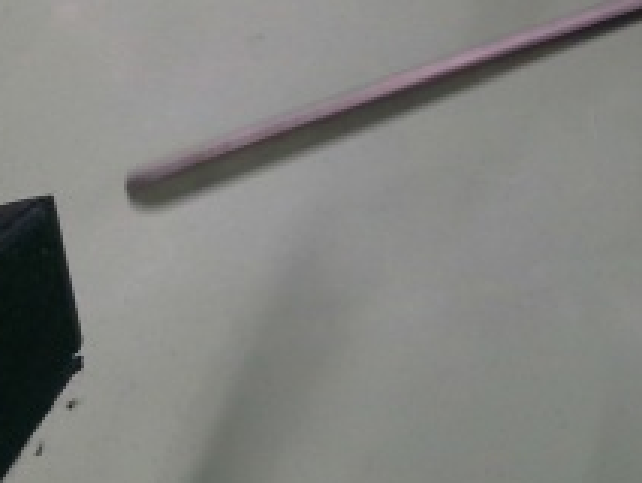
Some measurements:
**Question:** depth of point (357, 439)
[inches] Digits only.
**Answer:** 6.5

**Question:** Which one is closer up, point (119, 206) or point (22, 233)?
**Answer:** point (22, 233)

**Question:** What's the range from the camera to point (16, 49) (inches)? Digits only.
**Answer:** 8.0

